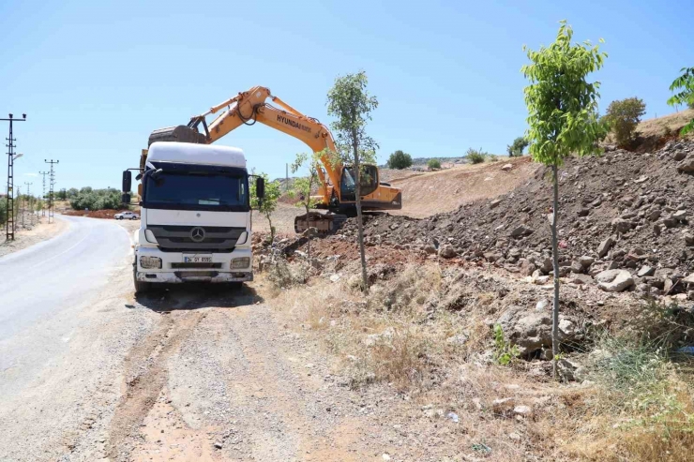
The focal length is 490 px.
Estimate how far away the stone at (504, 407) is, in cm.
471.9
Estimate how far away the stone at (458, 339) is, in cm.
653.1
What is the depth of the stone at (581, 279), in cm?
787.5
